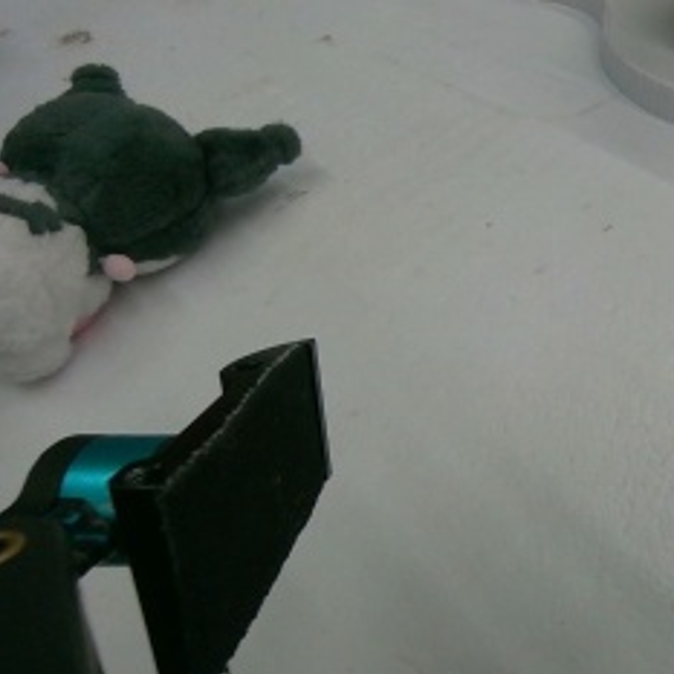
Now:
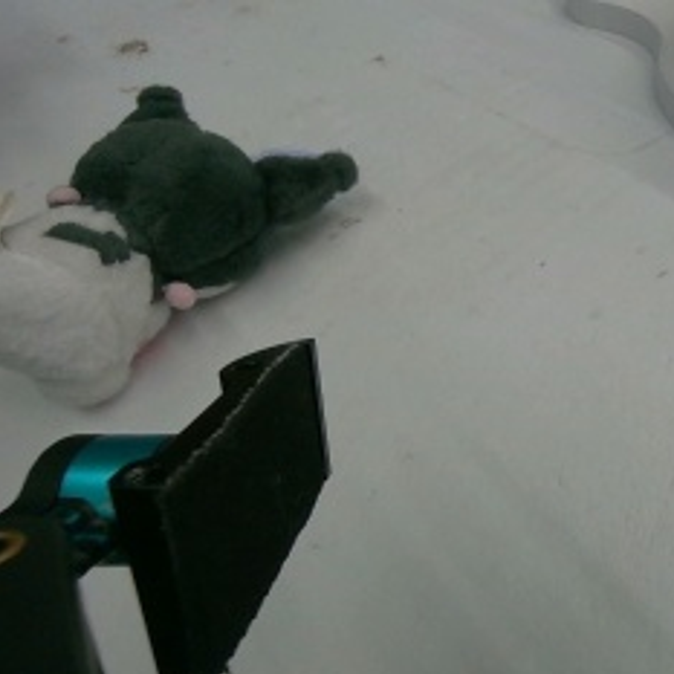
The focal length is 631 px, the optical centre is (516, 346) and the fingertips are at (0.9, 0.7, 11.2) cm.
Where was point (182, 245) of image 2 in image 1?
[118, 216]
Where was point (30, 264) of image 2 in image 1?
out of view
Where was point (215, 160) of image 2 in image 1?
[148, 130]
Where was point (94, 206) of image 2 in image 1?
[21, 178]
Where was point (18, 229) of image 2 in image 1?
out of view
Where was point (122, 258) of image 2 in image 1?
[53, 229]
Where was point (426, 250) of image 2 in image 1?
[372, 217]
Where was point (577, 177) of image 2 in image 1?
[522, 141]
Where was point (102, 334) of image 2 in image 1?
[35, 304]
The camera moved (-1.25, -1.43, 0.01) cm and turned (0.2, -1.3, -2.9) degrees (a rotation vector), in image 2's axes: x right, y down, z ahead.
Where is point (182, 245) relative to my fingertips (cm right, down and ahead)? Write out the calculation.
Same point in image 1: (118, 216)
Lens distortion: small
Without the rotation = (118, 216) rotated by (-0.2, 1.3, 2.9) degrees = (145, 201)
Disparity in y = 201 - 245 = -44 px
Pixels from centre = 201 - 346 = -145 px
Depth = (focal length * move down - pixels from centre * move ahead) / disparity = (631 * (-1.43) - (-145) * 0.01) / (-44) = (-902.33 - (-1.45)) / (-44) = -900.88 / (-44) = 20.5 cm
Right of the camera = (x - centre x) * depth / focal length = (182 - 516) * 20.5 / 631 = -10.9 cm
Down from the camera = (y - centre y) * depth / focal length = (245 - 346) * 20.5 / 631 = -3.3 cm
From the fingertips = (right, down, depth) - fingertips = (-10.9, -3.3, 20.5) - (0.9, 0.7, 11.2) = (-11.8, -4.0, 9.3) cm
Would the fingertips close on that exact spot? no
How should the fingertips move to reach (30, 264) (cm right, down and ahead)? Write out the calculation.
Same point in image 1: out of view, so can't triangulate
Depth ≈ 16.9 cm
Right of the camera ≈ -13.2 cm
Down from the camera ≈ -2.2 cm
From the fingertips = (right, down, depth) - fingertips = (-13.2, -2.2, 16.9) - (0.9, 0.7, 11.2) = (-14.1, -2.9, 5.7) cm
Would the fingertips close on that exact spot? no
